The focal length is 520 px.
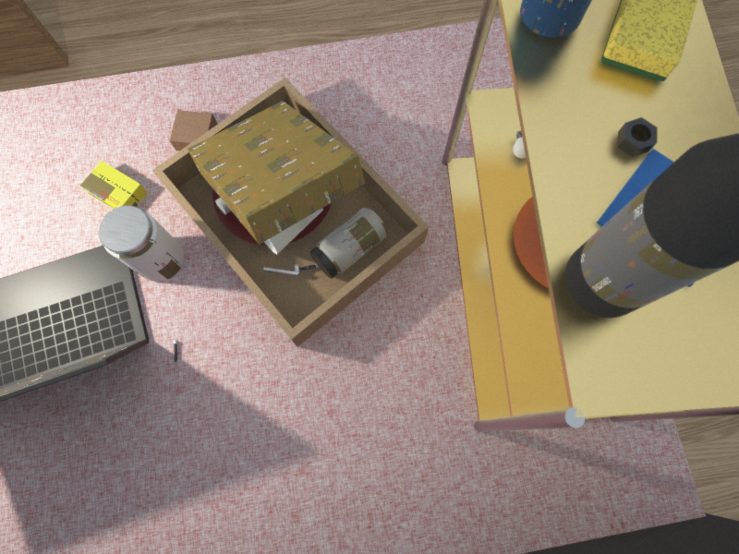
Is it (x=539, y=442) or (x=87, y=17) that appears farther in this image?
(x=87, y=17)

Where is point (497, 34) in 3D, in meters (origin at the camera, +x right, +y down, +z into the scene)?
(0.270, -0.512, 1.101)

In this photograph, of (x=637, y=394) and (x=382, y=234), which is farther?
(x=382, y=234)

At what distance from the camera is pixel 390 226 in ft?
3.19

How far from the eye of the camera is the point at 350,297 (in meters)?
0.90

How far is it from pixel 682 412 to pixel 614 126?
0.38 meters

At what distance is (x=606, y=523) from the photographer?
32.52 inches

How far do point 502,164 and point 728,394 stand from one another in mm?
424

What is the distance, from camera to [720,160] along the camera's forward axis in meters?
0.30

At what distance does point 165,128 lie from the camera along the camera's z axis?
103.6cm

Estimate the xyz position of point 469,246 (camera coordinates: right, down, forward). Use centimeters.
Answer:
(18.3, -5.5, 95.2)

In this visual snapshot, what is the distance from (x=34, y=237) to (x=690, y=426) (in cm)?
196.9

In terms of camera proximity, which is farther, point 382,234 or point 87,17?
point 87,17

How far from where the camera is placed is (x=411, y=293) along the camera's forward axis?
3.073 feet

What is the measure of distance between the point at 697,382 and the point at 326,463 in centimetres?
57.0

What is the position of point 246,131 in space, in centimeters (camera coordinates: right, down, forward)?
(-21.8, -25.7, 92.2)

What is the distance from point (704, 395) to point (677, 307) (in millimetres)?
81

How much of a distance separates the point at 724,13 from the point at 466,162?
6.795ft

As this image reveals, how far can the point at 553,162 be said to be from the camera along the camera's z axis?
53.5 cm

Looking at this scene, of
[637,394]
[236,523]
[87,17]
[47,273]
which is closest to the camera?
[637,394]

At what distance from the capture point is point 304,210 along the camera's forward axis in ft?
2.64

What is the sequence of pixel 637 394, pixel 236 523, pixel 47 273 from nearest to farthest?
pixel 637 394
pixel 236 523
pixel 47 273

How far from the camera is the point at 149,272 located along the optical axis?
0.89m
